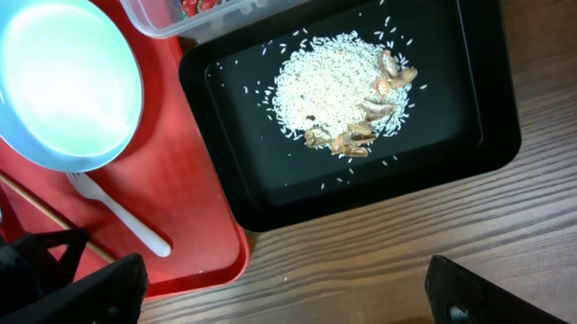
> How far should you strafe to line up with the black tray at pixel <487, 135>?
19.3 cm right
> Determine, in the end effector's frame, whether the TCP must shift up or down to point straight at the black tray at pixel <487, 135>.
down
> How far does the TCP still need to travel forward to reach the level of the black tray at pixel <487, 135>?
19.5 cm
